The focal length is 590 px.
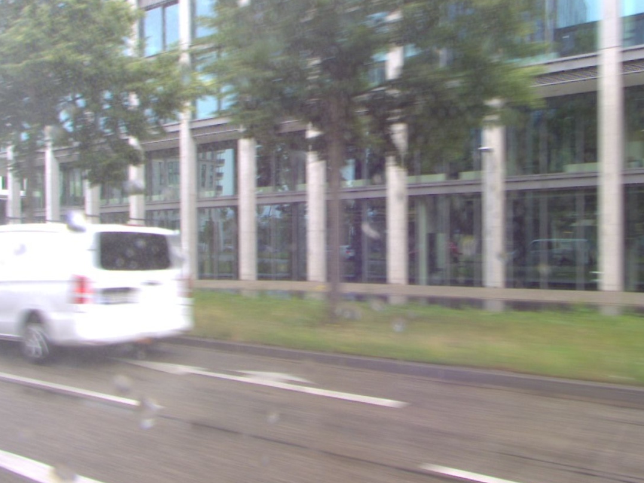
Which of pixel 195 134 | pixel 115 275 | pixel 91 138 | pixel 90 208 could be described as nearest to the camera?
pixel 115 275

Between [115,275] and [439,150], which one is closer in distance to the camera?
[115,275]

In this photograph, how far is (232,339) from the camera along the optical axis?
9551mm

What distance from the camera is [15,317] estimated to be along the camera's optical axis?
8293 millimetres

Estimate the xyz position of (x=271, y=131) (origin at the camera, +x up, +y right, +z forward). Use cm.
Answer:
(203, -95, 1134)

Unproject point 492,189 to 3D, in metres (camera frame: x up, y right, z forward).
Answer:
(1.73, 5.83, 19.79)

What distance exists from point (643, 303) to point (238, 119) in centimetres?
1125

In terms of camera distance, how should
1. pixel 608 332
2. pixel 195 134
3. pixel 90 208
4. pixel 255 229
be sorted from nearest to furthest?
1. pixel 608 332
2. pixel 255 229
3. pixel 195 134
4. pixel 90 208

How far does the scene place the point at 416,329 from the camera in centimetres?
1071

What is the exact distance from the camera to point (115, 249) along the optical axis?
7.41 m

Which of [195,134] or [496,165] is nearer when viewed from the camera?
[496,165]

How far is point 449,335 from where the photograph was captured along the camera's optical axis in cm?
1010

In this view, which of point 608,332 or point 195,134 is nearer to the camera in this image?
point 608,332

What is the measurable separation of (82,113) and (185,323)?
10610mm

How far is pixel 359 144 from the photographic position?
1270 cm

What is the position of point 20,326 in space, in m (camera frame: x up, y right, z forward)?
(-1.11, -4.09, 8.21)

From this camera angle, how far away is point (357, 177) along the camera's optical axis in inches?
1065

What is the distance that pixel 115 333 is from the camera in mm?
7269

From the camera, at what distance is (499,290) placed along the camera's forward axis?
61.9ft

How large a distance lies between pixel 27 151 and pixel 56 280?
31.4 feet

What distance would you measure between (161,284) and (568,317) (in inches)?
340

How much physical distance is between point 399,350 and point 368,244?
752 inches

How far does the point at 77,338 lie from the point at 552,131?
28.6 metres
